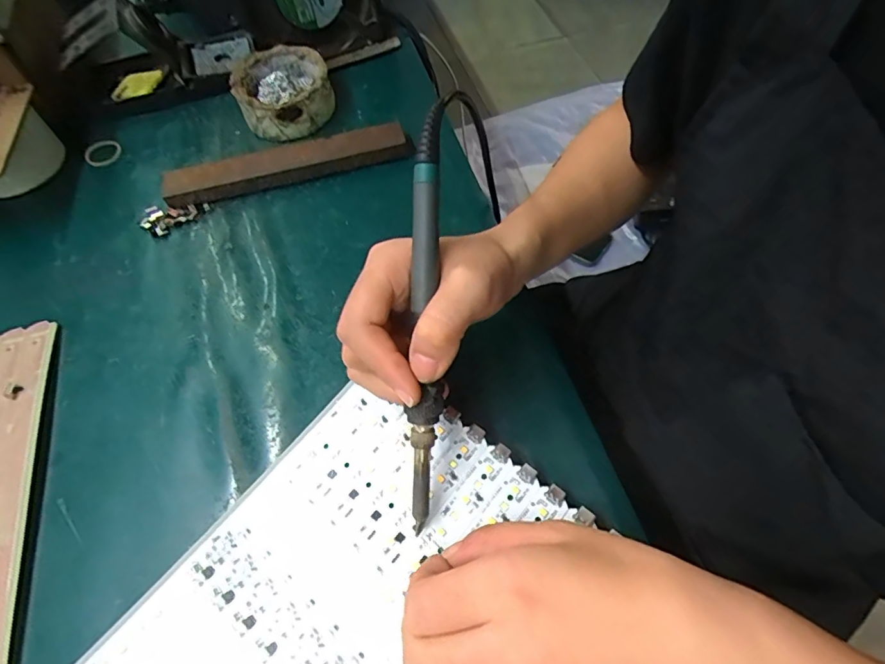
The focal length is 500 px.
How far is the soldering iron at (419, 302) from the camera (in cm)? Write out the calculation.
Edges: (435, 103), (419, 534)
Real size across the view ≈ 20.4 cm
Size in pixels = √((435 − 419)² + (534 − 103)²) = 431 px
Distance = focal length × real size ÷ size in pixels = 500 × 20.4 ÷ 431 = 23.7 cm
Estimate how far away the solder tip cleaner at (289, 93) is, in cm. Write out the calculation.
Edges: (230, 92), (334, 92)
Real size across the view ≈ 9.3 cm
Size in pixels = 334 − 230 = 104 px
Distance = focal length × real size ÷ size in pixels = 500 × 9.3 ÷ 104 = 44.7 cm
